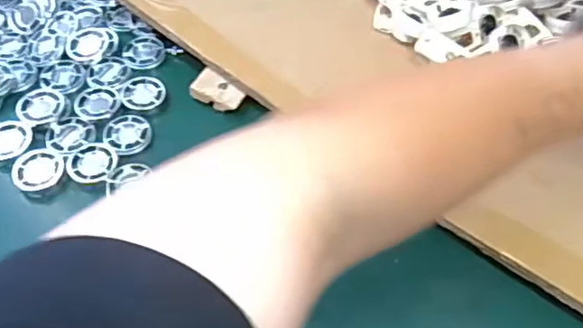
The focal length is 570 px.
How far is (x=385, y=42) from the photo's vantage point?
550mm

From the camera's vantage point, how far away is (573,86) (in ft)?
1.040

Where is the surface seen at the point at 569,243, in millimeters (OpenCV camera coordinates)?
(219, 62, 457)

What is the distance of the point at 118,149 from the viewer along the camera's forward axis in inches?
18.92

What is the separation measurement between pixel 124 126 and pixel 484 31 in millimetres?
352

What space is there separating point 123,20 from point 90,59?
5.9 centimetres

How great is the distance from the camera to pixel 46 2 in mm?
570

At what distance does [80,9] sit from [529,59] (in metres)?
0.444

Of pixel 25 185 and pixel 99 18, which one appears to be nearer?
pixel 25 185

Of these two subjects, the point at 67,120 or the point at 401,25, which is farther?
the point at 401,25

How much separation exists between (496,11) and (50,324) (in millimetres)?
520

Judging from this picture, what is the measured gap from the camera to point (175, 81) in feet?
1.768

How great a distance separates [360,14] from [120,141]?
0.267 meters

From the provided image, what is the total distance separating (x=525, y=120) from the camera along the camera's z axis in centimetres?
30.3

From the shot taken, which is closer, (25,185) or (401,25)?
(25,185)

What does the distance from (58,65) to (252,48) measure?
0.184 meters

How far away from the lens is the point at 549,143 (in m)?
0.316

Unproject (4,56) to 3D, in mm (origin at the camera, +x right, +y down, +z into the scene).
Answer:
(-272, -102, 534)

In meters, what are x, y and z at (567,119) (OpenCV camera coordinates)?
(0.153, -0.025, 0.319)

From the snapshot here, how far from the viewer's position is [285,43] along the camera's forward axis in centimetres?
55.7

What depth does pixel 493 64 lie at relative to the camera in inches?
12.57
